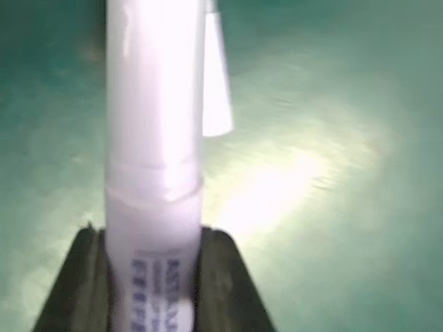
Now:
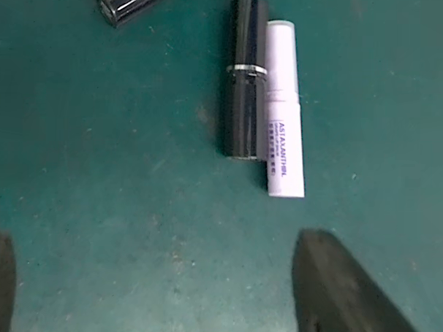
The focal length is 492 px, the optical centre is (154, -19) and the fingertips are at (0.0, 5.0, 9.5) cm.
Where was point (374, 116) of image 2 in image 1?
out of view
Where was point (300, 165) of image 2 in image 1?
[225, 93]
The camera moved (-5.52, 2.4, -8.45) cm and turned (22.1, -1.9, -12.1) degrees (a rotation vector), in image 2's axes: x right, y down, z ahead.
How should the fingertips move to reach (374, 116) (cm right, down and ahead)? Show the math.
Match in image 1: out of view, so can't triangulate
Depth ~ 26.9 cm
Right of the camera ~ 12.1 cm
Down from the camera ~ 7.0 cm
From the fingertips = (right, down, depth) - fingertips = (12.1, 7.0, 26.9) - (0.0, 5.0, 9.5) = (12.1, 2.0, 17.4) cm
Is that point where the fingertips would close? no
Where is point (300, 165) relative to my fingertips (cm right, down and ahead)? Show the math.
Match in image 1: (225, 93)
Lens distortion: small
With the camera's turn undone = (225, 93) rotated by (-22.1, 1.9, 12.1) degrees = (204, 343)
Disparity in y = 343 - 165 = 178 px
Pixels from centre = 343 - (-19) = 362 px
Depth = (focal length * move down - pixels from centre * move ahead) / disparity = (492 * 2.4 - 362 * (-8.45)) / 178 = (1180.8 - (-3058.9)) / 178 = 4239.7 / 178 = 23.8 cm
Right of the camera ~ 7.1 cm
Down from the camera ~ 8.4 cm
From the fingertips = (right, down, depth) - fingertips = (7.1, 8.4, 23.8) - (0.0, 5.0, 9.5) = (7.1, 3.4, 14.3) cm
Is that point where the fingertips would close? no
